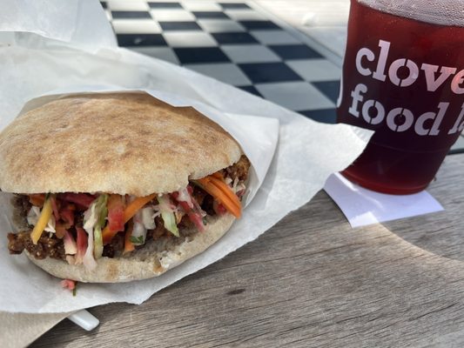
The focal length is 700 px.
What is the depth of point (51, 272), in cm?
39.2
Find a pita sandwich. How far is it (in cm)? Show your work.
Position in the image: (118, 185)
Endpoints: (0, 187), (245, 184)
Size in pixels = √((245 − 0)² + (187 − 184)²) = 245 px
Actual size ≈ 14.0 cm
Depth = focal length × actual size / size in pixels = 700 × 14.0 / 245 = 40.0 cm
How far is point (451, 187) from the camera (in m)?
0.506
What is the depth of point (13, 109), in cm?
46.9
